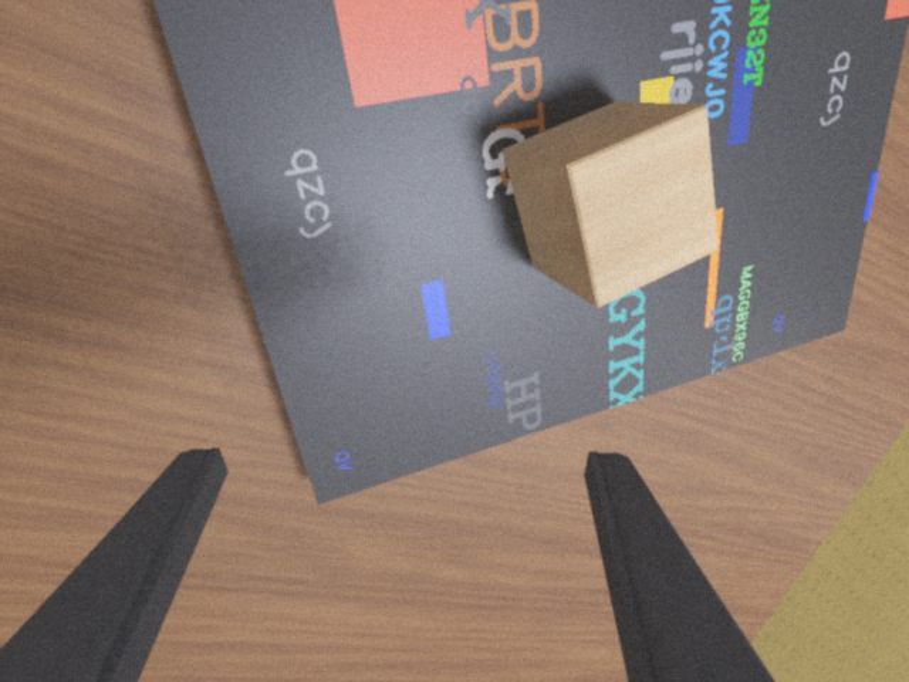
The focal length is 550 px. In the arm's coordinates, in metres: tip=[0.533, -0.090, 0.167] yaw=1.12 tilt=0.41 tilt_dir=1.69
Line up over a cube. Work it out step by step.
Cube: at (617, 196)
Spot straight below the gripper: (340, 310)
Gap right in the image: about 0.063 m
Gap up in the image: about 0.035 m
Image right, in the arm's axes = (cos(yaw), sin(yaw)) = (cos(1.12), sin(1.12)) = (0.436, 0.900)
Image up, in the arm's axes = (-sin(yaw), cos(yaw)) = (-0.900, 0.436)
Move = gap right * image right + gap up * image up = 0.063 * (0.436, 0.900) + 0.035 * (-0.900, 0.436) = (-0.004, 0.072) m
Goal = tip + move = (0.533, -0.090) + (-0.004, 0.072) = (0.529, -0.018) m
Distance to move = sqrt((-0.004)^2 + 0.072^2) = 0.072 m
Lined up before the move (within 0.02 m)? 0.072 >= 0.02, so no
